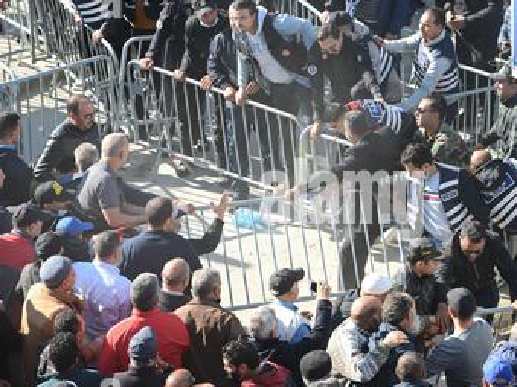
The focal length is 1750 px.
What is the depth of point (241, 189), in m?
14.922
